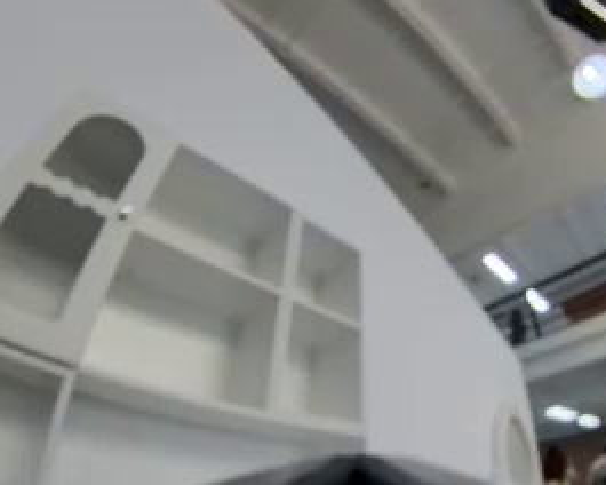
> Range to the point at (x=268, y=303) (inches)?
around 35.1 inches
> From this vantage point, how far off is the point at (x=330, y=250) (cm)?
around 118.2 centimeters
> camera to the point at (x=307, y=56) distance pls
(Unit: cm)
around 475.3 centimeters
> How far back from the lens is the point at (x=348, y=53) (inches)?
around 186.5 inches
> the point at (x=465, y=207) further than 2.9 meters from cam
yes
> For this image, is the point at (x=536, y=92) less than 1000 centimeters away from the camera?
yes
